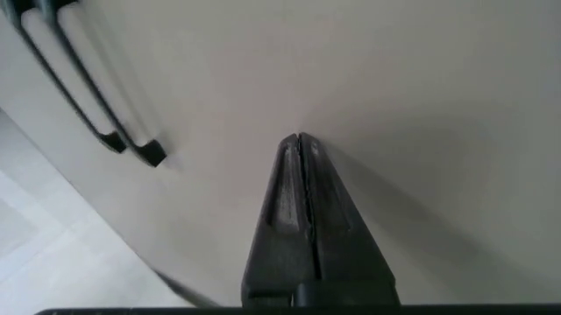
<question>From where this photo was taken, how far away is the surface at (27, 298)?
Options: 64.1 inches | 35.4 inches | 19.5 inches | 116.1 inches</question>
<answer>35.4 inches</answer>
